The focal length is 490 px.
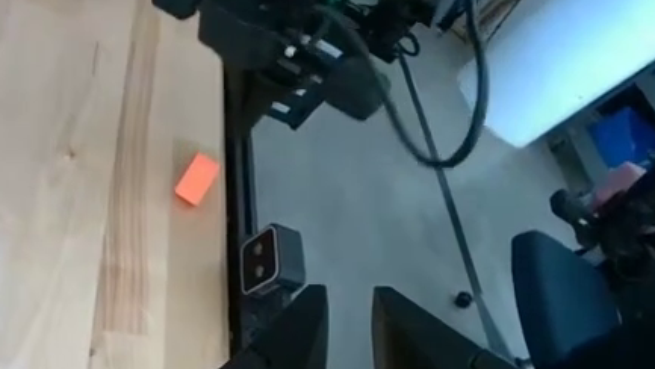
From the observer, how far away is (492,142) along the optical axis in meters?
3.316

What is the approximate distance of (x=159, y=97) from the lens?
0.433 m

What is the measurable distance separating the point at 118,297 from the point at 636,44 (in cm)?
343.3

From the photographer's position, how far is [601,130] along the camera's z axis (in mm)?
3555

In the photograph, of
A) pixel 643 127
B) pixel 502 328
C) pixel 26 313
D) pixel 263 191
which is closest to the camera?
pixel 26 313

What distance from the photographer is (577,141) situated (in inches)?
143.29

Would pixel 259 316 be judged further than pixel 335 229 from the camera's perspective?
No

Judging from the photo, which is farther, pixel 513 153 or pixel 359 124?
pixel 513 153

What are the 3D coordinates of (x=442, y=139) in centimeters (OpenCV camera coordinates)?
(65.0, -24.9, 285.6)

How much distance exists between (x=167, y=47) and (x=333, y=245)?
4.446 feet

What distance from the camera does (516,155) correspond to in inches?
136.97

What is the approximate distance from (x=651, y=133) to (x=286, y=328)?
3.937m

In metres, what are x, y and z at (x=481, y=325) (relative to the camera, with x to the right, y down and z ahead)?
(0.658, 0.607, 2.090)

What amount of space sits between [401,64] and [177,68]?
2.754 m

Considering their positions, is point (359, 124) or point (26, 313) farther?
point (359, 124)

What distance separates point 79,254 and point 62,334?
0.179ft

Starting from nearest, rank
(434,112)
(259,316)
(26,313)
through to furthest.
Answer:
(26,313) < (259,316) < (434,112)

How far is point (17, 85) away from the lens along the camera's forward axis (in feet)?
1.143

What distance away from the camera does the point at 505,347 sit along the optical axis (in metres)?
2.053

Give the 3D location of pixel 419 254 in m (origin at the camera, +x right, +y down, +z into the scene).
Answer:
(0.388, 0.301, 2.087)

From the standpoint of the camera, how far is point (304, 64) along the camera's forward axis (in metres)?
0.358

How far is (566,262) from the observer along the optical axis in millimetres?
1581

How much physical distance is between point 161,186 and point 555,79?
10.831 feet
